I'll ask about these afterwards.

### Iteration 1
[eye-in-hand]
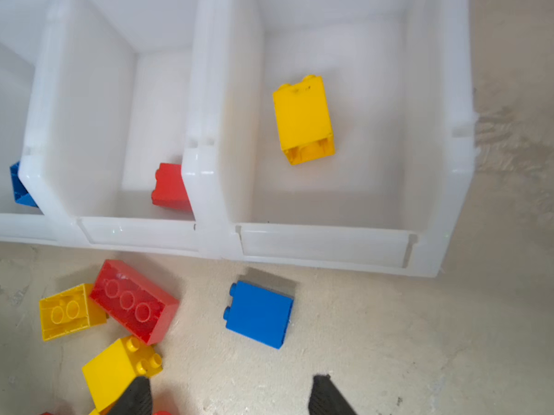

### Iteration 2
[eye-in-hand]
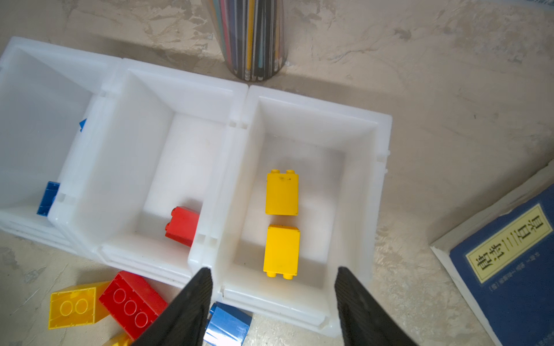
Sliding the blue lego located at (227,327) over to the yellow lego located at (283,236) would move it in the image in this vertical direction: up.
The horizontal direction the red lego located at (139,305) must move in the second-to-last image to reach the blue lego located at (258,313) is right.
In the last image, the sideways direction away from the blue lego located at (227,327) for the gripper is right.
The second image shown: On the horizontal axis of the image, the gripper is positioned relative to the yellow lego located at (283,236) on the left.
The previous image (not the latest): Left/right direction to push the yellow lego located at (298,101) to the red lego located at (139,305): left.
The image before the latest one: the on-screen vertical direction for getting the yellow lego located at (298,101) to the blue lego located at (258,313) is down
